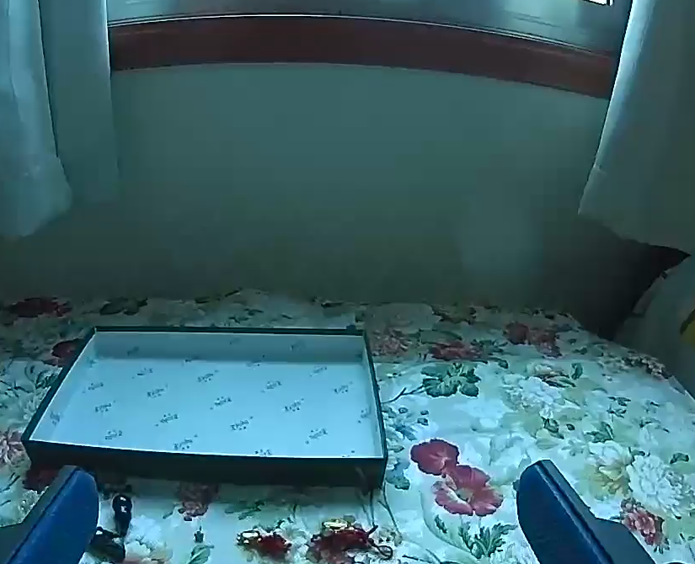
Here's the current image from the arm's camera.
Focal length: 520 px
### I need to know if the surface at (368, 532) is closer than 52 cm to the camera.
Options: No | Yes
Yes

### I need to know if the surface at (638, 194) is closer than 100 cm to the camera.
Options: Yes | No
Yes

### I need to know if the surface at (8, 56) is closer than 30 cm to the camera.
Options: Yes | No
No

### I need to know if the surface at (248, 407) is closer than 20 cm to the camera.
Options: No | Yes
No

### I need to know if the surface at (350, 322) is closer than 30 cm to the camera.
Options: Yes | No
No

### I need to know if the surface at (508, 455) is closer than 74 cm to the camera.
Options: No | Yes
Yes

